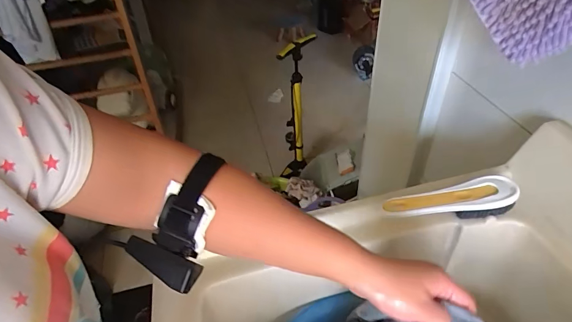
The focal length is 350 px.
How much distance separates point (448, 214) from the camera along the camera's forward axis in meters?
0.49

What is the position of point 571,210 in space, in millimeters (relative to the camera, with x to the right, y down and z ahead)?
(370, 64, 458)

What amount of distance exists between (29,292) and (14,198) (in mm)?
62

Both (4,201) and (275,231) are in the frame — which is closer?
(4,201)

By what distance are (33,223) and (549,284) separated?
1.890ft

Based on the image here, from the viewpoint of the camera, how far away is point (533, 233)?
1.561 ft

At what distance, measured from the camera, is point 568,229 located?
455 mm

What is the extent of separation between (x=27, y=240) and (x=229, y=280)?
10.01 inches

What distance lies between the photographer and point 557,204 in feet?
1.54

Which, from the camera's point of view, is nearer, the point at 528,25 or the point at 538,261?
the point at 528,25

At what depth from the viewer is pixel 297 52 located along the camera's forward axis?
1.33 meters

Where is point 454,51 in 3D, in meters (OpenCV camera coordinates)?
(0.337, -0.219, 0.706)

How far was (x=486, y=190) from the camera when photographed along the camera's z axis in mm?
491

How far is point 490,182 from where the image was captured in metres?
0.49

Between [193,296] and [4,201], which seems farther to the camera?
[193,296]

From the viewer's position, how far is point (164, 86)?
2.10 metres

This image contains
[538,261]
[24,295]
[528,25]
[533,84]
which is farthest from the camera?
[533,84]

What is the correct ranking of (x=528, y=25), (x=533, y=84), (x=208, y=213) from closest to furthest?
1. (x=208, y=213)
2. (x=528, y=25)
3. (x=533, y=84)

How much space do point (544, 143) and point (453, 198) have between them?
155mm

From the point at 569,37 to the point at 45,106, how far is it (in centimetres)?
52.3

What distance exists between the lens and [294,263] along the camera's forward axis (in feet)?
1.10

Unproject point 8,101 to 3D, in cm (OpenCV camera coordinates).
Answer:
(-17.4, -3.7, 22.1)

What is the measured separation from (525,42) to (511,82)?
11.90 inches
